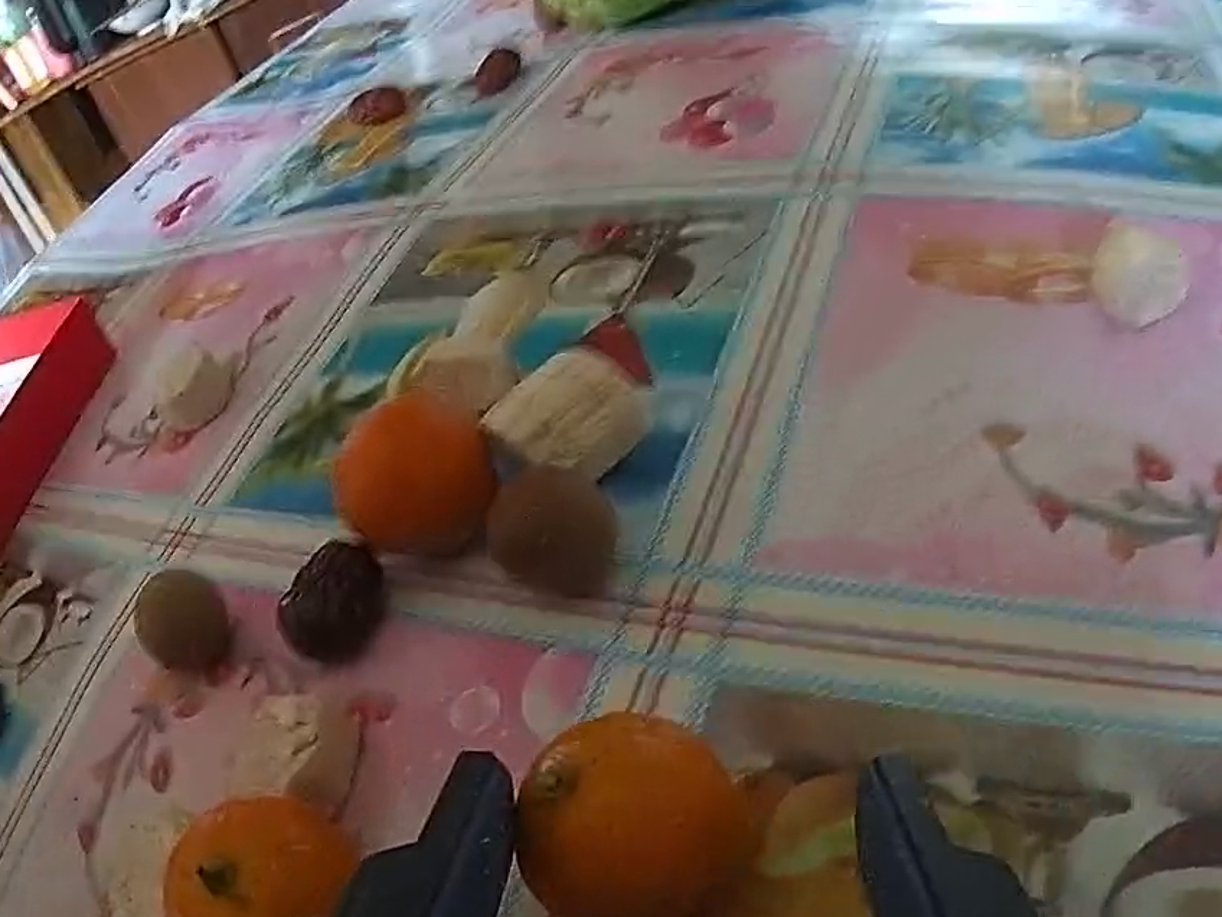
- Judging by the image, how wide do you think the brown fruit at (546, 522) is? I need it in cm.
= 2.4
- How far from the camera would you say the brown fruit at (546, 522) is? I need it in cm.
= 15.5
